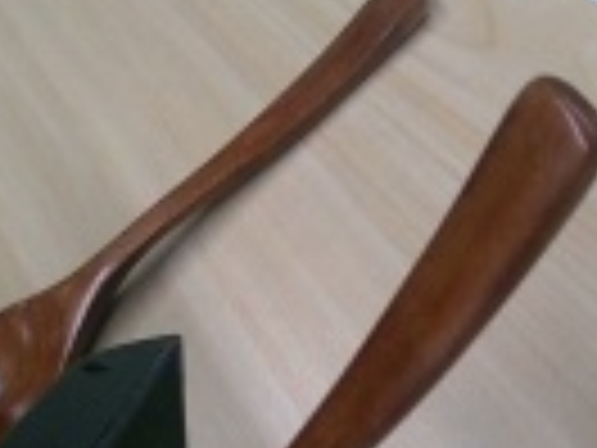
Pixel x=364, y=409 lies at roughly 137mm from the camera.
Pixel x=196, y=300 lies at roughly 245mm from the camera.
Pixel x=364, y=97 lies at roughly 247mm from the camera.
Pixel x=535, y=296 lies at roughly 198mm from the camera.
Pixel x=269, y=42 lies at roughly 274mm from the camera.
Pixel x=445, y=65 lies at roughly 238mm from the camera.
